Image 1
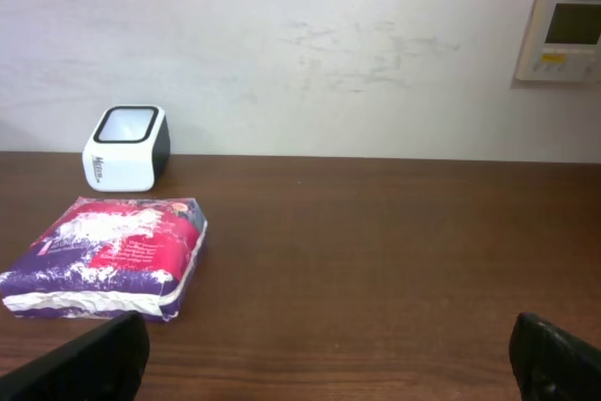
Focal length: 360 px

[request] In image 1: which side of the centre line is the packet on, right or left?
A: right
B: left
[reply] B: left
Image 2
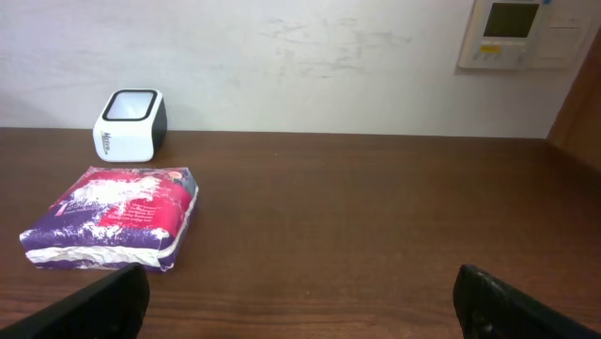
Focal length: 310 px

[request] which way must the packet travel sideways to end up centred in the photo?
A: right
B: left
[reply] A: right
